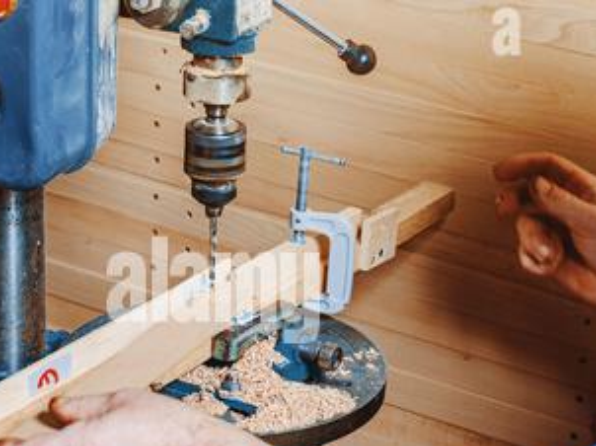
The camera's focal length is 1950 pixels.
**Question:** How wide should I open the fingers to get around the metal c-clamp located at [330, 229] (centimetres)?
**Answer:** 6.1 cm

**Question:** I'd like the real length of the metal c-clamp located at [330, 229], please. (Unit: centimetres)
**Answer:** 15.9 cm

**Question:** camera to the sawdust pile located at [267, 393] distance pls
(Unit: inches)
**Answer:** 68.9 in

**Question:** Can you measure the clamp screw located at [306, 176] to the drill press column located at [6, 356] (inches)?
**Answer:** 14.0 in

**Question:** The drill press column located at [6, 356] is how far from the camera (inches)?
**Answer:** 64.3 in

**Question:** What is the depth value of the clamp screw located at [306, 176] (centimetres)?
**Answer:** 181.2 cm

